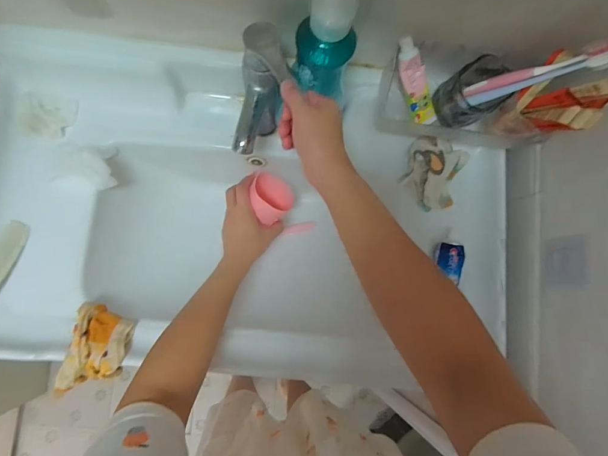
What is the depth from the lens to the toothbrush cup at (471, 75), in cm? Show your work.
Edges: (438, 122), (511, 69)
Actual size parallel to the image plane: about 13.1 cm
Apparent size = sqrt((511 - 438)^2 + (122 - 69)^2) = 90 px
Focal length: about 350 px
Depth = focal length * actual size / apparent size = 350 * 13.1 / 90 = 50.9 cm
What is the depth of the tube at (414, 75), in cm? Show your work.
Edges: (404, 37), (424, 124)
Actual size parallel to the image plane: about 12.6 cm
Apparent size = sqrt((424 - 404)^2 + (124 - 37)^2) = 89 px
Depth = focal length * actual size / apparent size = 350 * 12.6 / 89 = 49.6 cm
